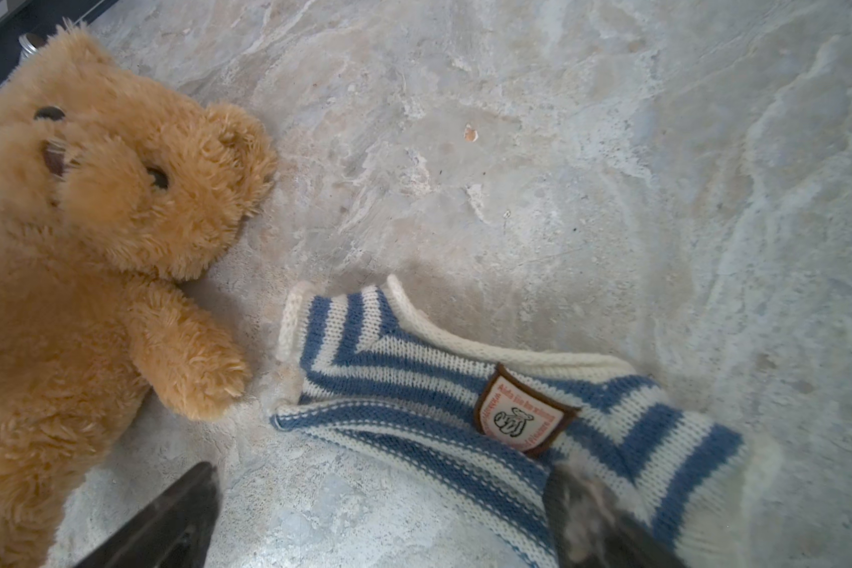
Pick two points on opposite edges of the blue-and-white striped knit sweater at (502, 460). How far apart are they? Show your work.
Real span ~ 7.2 cm
Edge pixels: (480, 521), (541, 353)
Span in pixels = sqrt((541 - 480)**2 + (521 - 353)**2) = 179 px
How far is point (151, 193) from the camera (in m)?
0.17
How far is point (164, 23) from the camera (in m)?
0.32
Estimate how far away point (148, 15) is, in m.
0.33
